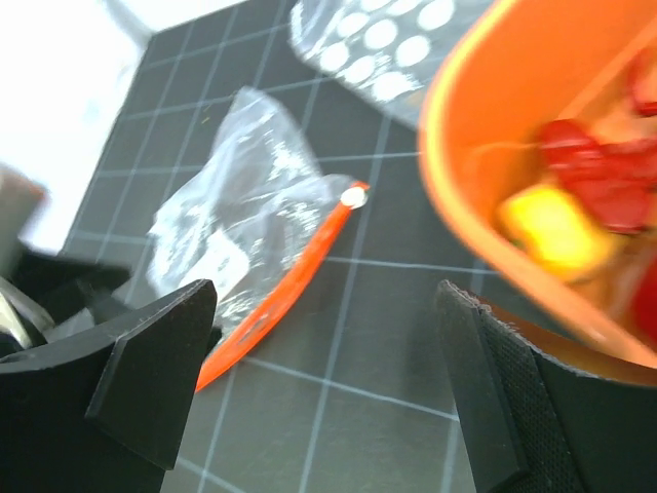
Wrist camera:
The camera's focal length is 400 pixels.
**Camera distance of point (50,250)?
A. 53.2 inches
B. 109.4 inches
C. 224.9 inches
D. 25.9 inches**
D. 25.9 inches

**Identify the one closer to the camera: point (250,226) or point (154,129).
A. point (250,226)
B. point (154,129)**
A. point (250,226)

**Give me the depth of point (380,348).
A. 12.9 inches
B. 9.1 inches
C. 18.3 inches
D. 6.4 inches**
A. 12.9 inches

**Estimate the camera's range to point (291,82).
A. 11.6 inches
B. 19.7 inches**
B. 19.7 inches

**What depth would a depth sensor at the camera report for point (383,156)?
A. 45.5 inches
B. 26.5 inches
C. 15.4 inches**
C. 15.4 inches

**Please report the distance between the lens and point (389,58).
A. 16.4 inches
B. 8.7 inches**
A. 16.4 inches

**Distance, point (380,348) to point (383,156)?
A. 7.2 inches
B. 15.0 inches**
A. 7.2 inches

